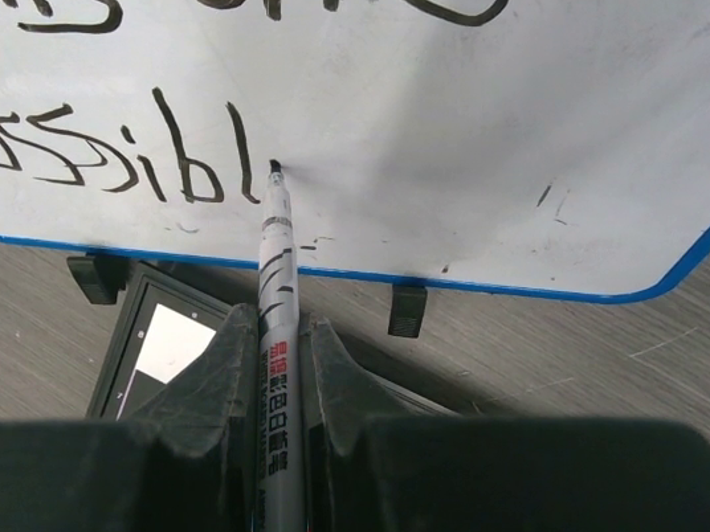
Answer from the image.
Please tell me the depth of point (609, 50) as seen from the camera. In inches, please. Answer: I'd estimate 4.8 inches.
Which has the larger distance to the camera, point (659, 219) or point (241, 261)? Answer: Point (241, 261) is further away.
Quick check: how far is point (609, 50) from point (387, 189) in inches? Answer: Straight line: 2.8 inches.
